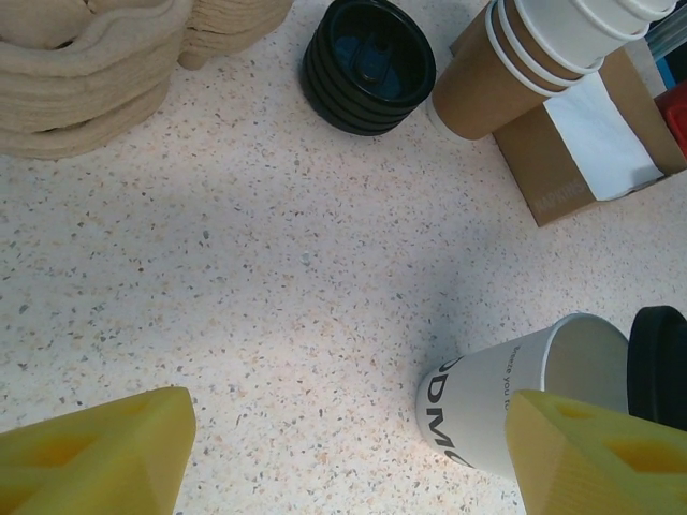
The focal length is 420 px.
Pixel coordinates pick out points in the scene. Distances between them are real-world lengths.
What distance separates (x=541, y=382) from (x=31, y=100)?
0.228 meters

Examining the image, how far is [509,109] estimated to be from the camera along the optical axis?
1.065 ft

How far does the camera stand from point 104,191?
0.230 m

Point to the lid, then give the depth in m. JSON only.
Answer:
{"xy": [659, 365], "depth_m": 0.159}

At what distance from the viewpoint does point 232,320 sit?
0.783 feet

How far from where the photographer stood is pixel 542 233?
392 millimetres

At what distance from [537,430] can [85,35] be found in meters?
0.187

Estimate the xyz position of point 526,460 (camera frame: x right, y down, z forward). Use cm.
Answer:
(3.7, 4.2, 8.4)

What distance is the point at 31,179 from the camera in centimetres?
21.6

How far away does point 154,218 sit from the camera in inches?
9.35

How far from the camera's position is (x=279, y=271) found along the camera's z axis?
26.1 centimetres

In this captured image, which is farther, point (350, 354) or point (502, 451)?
point (350, 354)

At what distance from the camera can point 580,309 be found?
15.00 inches

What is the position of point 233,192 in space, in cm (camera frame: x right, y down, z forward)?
(-7.0, -4.1, 26.5)

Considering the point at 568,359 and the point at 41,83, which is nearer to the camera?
the point at 41,83

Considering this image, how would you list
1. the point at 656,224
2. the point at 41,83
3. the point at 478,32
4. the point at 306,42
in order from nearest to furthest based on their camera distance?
the point at 41,83, the point at 478,32, the point at 306,42, the point at 656,224

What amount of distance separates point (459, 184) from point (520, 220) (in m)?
0.072

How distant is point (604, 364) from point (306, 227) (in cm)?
18.6
